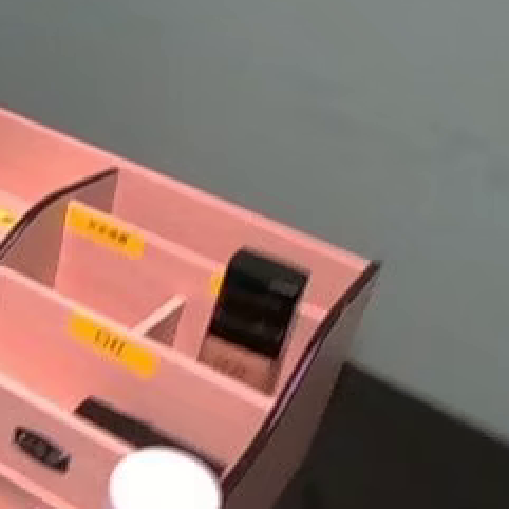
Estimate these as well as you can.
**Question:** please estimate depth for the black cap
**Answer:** Depth: 0.385 m.

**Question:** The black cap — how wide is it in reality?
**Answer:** My estimate is 0.035 m.

